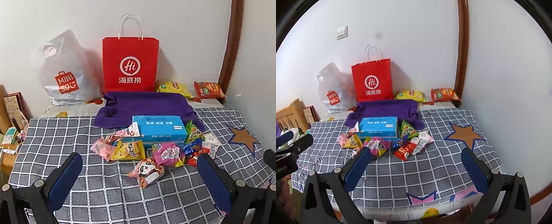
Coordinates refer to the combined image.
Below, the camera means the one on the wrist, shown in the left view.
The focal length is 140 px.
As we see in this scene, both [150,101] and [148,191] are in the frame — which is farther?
[150,101]

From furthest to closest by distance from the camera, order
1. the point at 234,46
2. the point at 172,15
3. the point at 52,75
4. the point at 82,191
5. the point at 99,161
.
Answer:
the point at 234,46
the point at 172,15
the point at 52,75
the point at 99,161
the point at 82,191

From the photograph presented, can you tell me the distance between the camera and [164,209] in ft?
0.784

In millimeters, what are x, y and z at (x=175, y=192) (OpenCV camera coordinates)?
(87, 187, 275)

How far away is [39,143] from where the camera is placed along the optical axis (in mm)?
360

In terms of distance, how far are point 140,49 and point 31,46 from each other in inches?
21.97

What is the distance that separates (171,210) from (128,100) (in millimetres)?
468

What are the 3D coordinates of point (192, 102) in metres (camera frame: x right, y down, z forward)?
(0.264, -0.046, 0.637)

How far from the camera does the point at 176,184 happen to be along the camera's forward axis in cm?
29.0

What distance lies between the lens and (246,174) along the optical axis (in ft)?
0.941

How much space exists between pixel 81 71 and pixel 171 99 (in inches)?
15.93

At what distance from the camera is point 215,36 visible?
59.6 centimetres

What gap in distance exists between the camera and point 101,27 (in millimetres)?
521

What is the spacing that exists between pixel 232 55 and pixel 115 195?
2.847 ft

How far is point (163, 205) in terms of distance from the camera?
249mm

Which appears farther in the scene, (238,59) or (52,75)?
(238,59)

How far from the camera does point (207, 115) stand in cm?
54.2

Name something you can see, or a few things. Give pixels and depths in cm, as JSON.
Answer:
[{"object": "purple towel", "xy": [146, 106], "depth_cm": 57.3}, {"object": "yellow chip bag", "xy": [173, 88], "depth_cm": 65.9}, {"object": "panda packet", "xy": [148, 171], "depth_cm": 26.8}, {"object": "orange chip bag", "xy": [208, 89], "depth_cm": 69.3}, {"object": "red paper bag", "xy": [130, 63], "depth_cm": 54.8}, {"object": "white Miniso plastic bag", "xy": [65, 73], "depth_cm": 47.7}]
